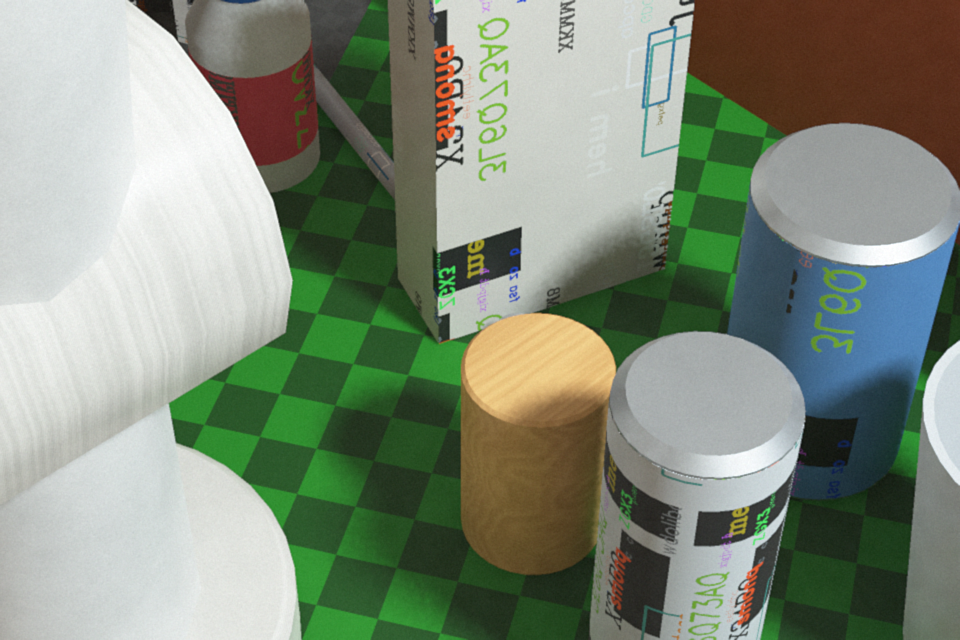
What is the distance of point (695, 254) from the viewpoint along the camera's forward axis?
0.721 meters

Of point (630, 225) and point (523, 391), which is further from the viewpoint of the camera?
point (630, 225)

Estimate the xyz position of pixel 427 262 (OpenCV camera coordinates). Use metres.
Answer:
(-0.019, -0.021, 0.666)

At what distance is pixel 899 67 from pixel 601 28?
0.152 metres

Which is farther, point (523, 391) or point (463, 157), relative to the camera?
point (463, 157)

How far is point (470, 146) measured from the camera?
2.041ft

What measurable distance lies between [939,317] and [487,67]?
0.709 feet

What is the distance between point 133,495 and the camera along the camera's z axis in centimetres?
49.0

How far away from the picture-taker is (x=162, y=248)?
431 mm

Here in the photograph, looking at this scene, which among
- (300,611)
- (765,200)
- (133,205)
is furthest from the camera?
(300,611)

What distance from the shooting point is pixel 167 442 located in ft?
1.656

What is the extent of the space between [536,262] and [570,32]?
10.4 centimetres

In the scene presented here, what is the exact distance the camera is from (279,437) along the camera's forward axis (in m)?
0.653

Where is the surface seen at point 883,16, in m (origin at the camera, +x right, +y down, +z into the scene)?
(0.155, -0.117, 0.696)

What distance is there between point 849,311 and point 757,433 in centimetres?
9.8

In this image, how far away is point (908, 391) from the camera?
1.989ft

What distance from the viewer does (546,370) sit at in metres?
0.570
